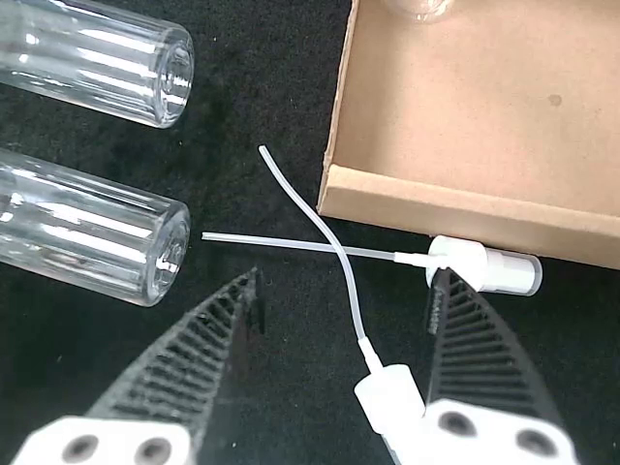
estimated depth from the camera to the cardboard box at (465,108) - 20.6 centimetres
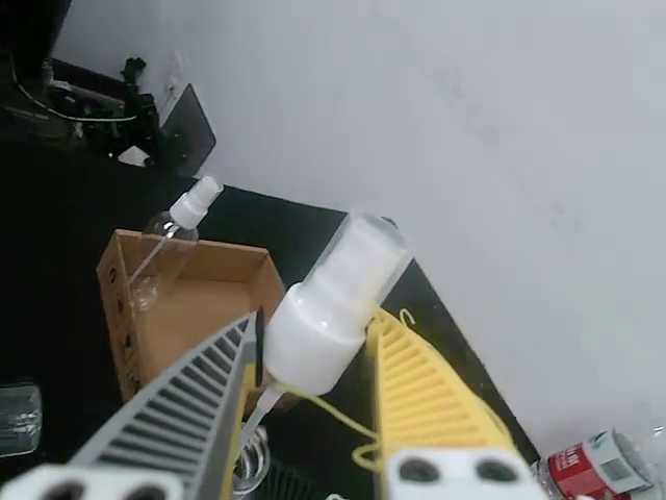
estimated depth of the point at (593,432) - 60.4 centimetres
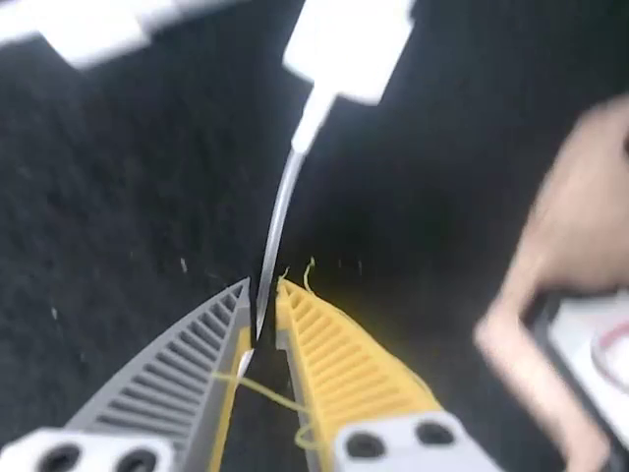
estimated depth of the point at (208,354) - 10.2 centimetres
